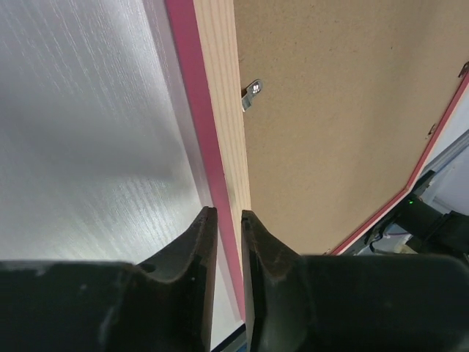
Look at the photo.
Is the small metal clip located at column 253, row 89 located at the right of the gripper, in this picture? yes
